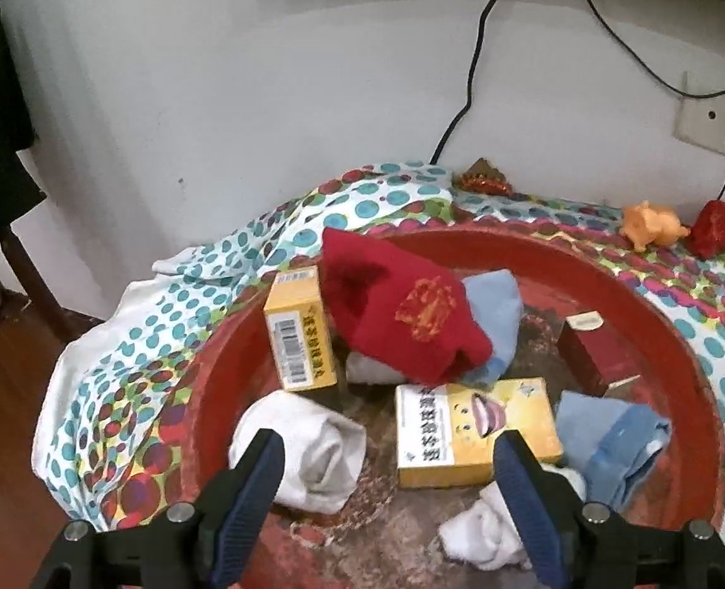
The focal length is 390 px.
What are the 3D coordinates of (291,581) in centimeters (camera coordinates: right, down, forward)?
(-3.9, 14.6, 15.7)

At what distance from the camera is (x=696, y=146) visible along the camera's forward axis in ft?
1.005

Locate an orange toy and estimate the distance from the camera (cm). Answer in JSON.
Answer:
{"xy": [650, 226], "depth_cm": 31.6}

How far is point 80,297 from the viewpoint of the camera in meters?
1.149

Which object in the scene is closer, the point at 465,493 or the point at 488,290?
the point at 465,493

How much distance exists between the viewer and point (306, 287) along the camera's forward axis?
22.2 cm

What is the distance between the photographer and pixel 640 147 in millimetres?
348

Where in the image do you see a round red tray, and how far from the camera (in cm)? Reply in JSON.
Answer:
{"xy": [703, 399], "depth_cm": 16.7}

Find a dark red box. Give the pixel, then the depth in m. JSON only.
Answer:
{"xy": [595, 349], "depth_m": 0.217}

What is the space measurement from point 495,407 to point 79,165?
982 millimetres

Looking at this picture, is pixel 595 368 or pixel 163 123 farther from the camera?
pixel 163 123

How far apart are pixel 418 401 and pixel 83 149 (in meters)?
0.906

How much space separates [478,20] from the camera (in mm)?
336

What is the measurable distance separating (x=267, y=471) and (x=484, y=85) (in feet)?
1.450

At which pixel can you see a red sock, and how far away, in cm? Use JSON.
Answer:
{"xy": [394, 310], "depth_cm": 19.1}

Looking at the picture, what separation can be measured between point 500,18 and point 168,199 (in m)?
0.642

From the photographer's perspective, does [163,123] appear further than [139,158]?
No

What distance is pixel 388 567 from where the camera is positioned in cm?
16.1

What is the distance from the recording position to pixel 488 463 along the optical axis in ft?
0.563

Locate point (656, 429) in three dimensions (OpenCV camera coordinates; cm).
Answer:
(14.3, 6.3, 14.0)

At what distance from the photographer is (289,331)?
20.1cm
